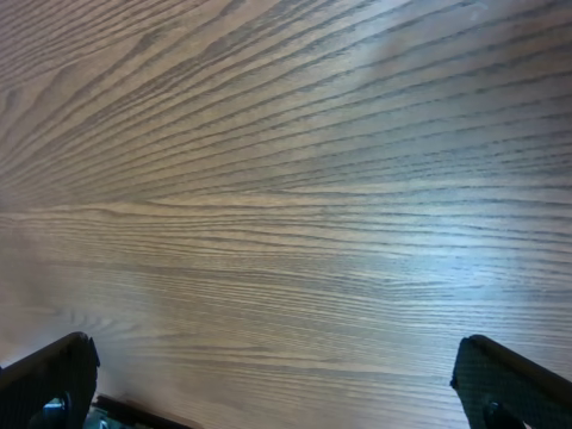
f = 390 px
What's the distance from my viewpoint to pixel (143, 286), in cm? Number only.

41

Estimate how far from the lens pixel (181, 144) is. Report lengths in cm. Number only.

28

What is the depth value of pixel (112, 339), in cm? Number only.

52

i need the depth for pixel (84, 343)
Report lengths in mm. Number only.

89

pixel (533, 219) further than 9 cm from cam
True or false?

True.

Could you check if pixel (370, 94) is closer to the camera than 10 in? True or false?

True.

